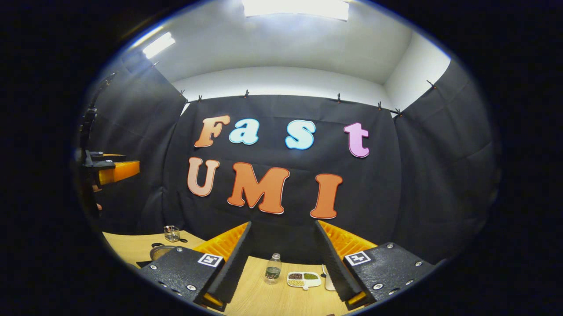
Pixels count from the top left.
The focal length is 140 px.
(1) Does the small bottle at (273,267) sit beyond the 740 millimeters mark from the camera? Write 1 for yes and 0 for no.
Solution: 0
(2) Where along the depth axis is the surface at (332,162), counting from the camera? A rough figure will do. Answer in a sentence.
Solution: From the viewpoint of this photo, the surface at (332,162) is 781 millimeters away.
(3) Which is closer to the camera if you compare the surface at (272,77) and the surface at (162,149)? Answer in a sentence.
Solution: Of the surface at (272,77) and the surface at (162,149), the shallower in depth is the surface at (162,149).
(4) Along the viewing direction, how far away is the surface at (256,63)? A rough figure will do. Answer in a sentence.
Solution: From the lens, the surface at (256,63) is about 2092 millimeters away.
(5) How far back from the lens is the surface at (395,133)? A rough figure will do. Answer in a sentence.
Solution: The distance from the camera to the surface at (395,133) is 797 millimeters.
